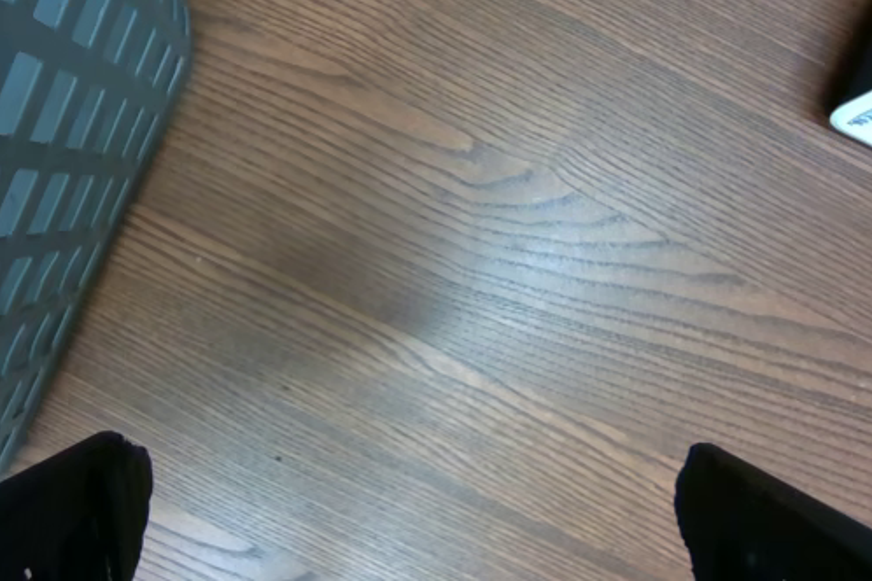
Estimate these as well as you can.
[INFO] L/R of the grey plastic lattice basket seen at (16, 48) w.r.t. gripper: left
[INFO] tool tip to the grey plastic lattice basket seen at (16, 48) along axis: 4.2in
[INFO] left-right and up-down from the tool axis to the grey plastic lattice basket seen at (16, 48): left 4.5in, up 2.3in
